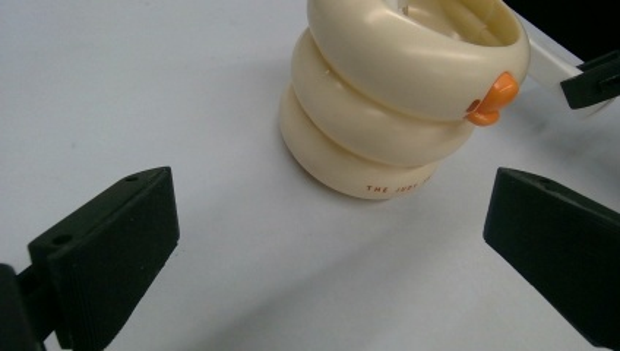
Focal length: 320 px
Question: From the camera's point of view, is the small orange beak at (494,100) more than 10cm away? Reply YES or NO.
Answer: YES

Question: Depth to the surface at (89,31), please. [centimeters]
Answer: 20.2cm

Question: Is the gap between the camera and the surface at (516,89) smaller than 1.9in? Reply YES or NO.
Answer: NO

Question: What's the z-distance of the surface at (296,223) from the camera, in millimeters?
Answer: 165mm

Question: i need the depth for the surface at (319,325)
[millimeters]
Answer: 139mm

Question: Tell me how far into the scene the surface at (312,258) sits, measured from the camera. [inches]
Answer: 6.1in

